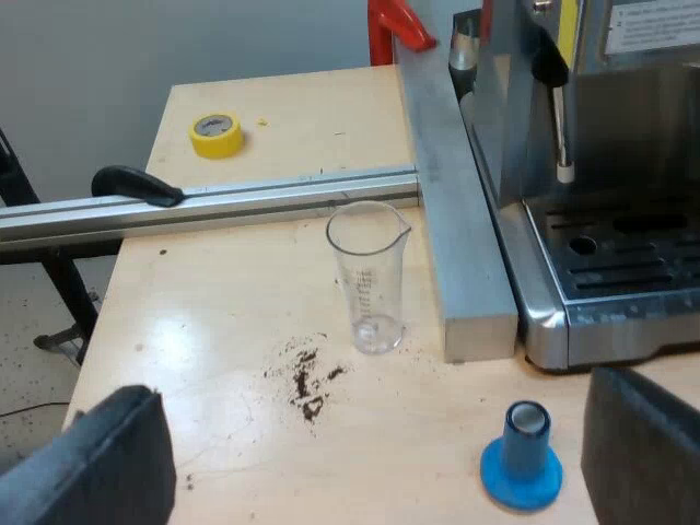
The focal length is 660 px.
I'd like to know which is nearer the camera: the spot at (465, 92) or the desk @ (219, 328).
=> The desk @ (219, 328) sits closer.
I'd like to know which is nearer the camera: the espresso machine @ (613, 273) or the blue tamper @ (522, 459).
=> The blue tamper sits closer.
I'd like to know which is nearer the camera: the spot at (220, 310) or the spot at (286, 485).
=> The spot at (286, 485) sits closer.
